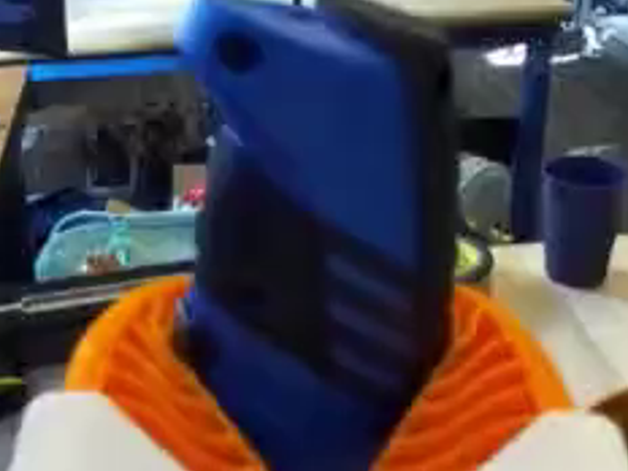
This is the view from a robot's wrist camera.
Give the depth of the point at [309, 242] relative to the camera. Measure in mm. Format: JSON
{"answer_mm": 165}
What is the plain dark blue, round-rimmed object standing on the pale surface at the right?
A dark blue cup
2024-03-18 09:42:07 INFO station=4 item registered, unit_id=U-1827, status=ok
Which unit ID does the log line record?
U-1827
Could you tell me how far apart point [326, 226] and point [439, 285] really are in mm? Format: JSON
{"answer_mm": 21}
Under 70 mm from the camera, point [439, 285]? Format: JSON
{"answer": false}
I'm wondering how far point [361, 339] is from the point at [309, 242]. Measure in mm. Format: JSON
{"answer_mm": 19}
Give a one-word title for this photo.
Grasp
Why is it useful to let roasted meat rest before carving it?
Resting helps the meat hold on to its juices when it is cut.
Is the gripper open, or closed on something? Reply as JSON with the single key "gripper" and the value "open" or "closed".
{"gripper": "closed"}
